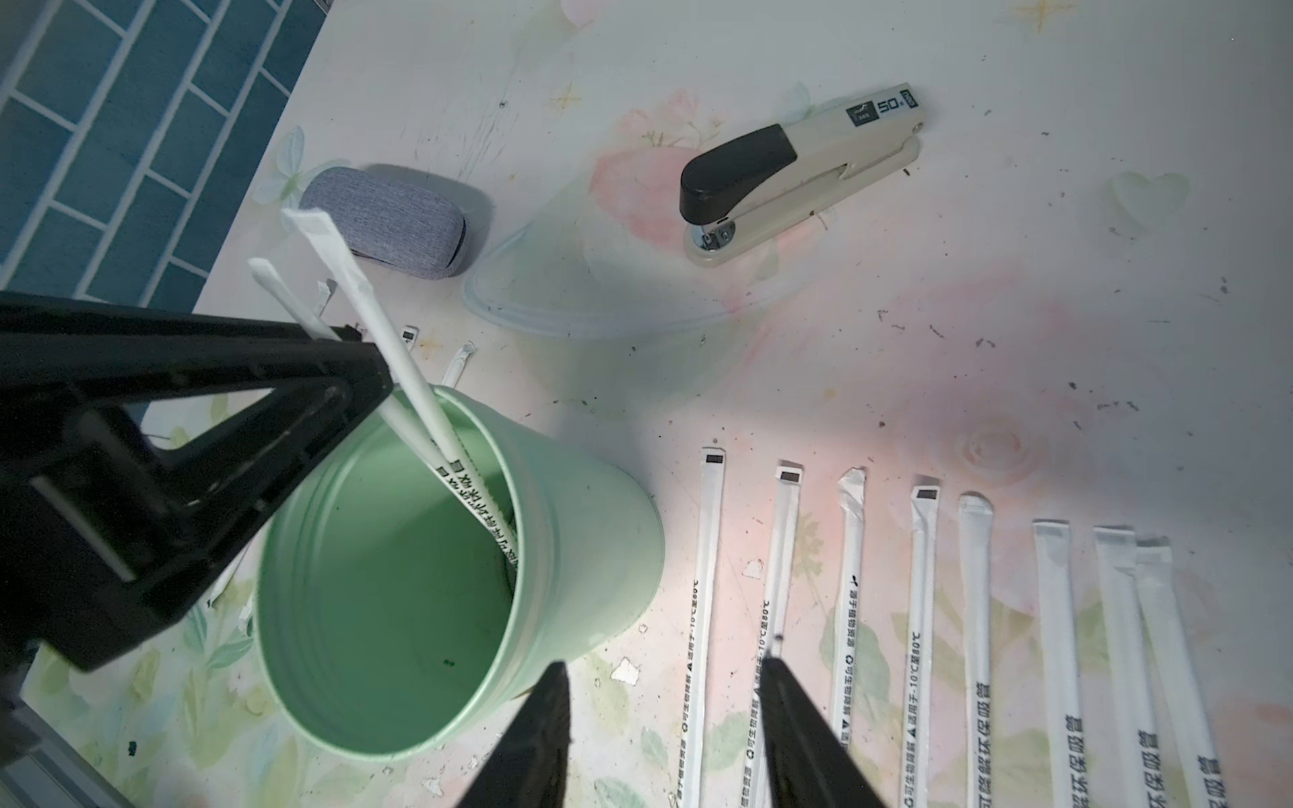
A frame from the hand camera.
If the stapler slid steadily rightward across the picture while the mint-green storage cup stayed put, would their side-to-side gap shrink at first?
Answer: no
Going to the mint-green storage cup after the stapler, would the gripper head right or left?
Answer: left
